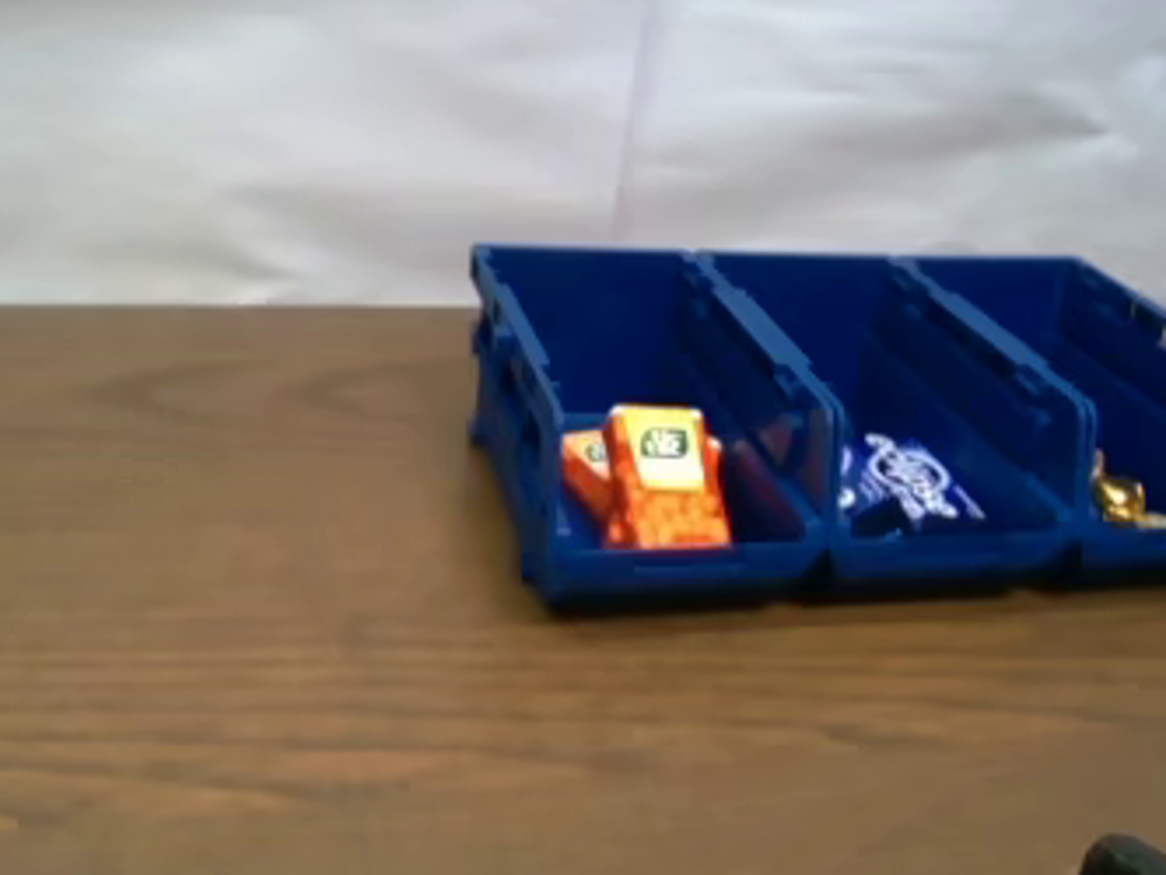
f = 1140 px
With sorted(objs, key=lambda o: -o.x), would the blue tray at pixel (x=999, y=358) appear before or after a detection at the image's centre column?

Before

If the robot turns its camera a little to the right, does the blue tray at pixel (x=999, y=358) move toward the middle of the view?

Yes

